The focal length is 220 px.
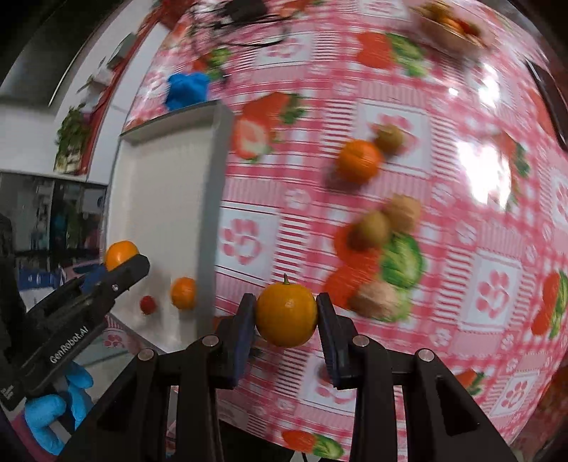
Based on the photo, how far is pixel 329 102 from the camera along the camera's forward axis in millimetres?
181

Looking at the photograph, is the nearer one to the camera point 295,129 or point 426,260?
point 426,260

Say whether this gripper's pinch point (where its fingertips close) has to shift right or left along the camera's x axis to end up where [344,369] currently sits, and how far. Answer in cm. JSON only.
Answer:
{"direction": "right", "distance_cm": 2.0}

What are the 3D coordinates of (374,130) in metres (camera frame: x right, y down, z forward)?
(0.081, -0.101, 0.169)

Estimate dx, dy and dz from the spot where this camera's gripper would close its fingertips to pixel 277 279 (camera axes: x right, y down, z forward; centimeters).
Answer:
(-0.9, -0.2, 7.0)

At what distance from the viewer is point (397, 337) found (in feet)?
0.535

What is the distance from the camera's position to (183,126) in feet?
0.771

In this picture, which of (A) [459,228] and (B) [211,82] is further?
(B) [211,82]

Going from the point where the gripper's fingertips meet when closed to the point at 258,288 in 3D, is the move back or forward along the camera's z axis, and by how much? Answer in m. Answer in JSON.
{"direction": "forward", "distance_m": 0.077}

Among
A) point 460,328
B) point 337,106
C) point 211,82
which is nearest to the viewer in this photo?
point 460,328

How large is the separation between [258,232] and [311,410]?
201 millimetres

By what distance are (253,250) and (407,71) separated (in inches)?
9.92

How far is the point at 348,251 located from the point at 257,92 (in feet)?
0.657

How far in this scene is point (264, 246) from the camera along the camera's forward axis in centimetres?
20.4

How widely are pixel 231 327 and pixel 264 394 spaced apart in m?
0.177

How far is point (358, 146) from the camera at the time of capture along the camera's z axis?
5.80 inches

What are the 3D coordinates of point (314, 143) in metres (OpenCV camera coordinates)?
(0.026, -0.092, 0.188)

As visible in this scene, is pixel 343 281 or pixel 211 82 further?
pixel 211 82

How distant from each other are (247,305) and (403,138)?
16.5 centimetres

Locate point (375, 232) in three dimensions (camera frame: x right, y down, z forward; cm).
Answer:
(6.5, -0.7, 15.2)

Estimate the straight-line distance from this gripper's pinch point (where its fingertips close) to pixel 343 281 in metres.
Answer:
0.070

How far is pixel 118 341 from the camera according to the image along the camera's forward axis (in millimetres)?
291

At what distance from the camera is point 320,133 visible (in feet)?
0.609

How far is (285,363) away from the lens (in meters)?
0.197

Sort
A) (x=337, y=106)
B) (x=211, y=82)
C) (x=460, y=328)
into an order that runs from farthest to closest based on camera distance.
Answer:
(x=211, y=82) → (x=337, y=106) → (x=460, y=328)

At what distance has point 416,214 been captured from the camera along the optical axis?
13.9 cm

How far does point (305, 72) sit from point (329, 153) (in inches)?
4.27
